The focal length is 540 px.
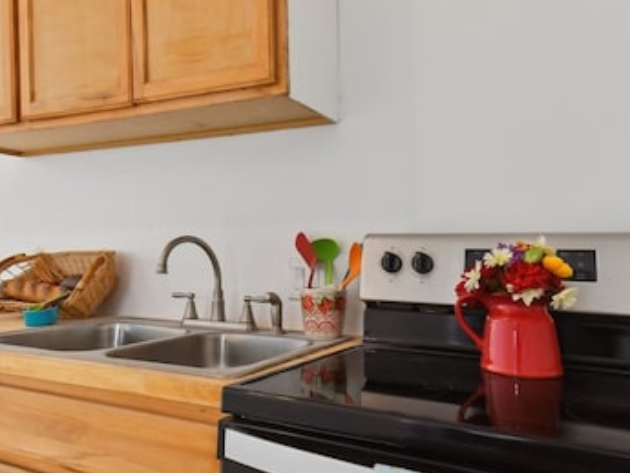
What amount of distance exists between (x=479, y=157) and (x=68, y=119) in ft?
3.58

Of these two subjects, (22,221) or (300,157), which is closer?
(300,157)

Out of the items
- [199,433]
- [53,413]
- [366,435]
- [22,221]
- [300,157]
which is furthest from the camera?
[22,221]

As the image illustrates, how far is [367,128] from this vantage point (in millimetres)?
1445

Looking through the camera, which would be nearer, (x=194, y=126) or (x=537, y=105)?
(x=537, y=105)

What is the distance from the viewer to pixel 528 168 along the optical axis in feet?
4.11

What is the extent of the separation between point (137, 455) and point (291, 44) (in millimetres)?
927

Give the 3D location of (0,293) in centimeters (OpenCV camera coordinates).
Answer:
(-99, 18, 174)

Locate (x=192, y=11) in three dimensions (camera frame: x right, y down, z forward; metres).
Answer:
(-0.29, -0.52, 1.34)

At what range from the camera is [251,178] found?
63.3 inches

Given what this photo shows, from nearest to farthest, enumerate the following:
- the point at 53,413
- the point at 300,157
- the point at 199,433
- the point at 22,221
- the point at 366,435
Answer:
the point at 366,435 < the point at 199,433 < the point at 53,413 < the point at 300,157 < the point at 22,221

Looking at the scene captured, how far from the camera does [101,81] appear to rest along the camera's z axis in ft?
4.81

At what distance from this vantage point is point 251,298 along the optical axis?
1.46 meters

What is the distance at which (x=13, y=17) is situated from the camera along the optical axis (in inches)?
63.5

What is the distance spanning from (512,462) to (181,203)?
4.41ft

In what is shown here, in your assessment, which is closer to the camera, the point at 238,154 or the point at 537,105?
the point at 537,105

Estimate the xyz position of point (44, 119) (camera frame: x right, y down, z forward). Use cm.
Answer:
(-74, -32, 156)

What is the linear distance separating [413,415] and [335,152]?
0.92 metres

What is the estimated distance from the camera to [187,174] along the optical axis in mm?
1716

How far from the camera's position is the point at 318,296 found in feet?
4.43

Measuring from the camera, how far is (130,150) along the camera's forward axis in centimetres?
184

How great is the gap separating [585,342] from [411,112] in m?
0.69

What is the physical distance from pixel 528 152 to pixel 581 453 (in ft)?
2.75
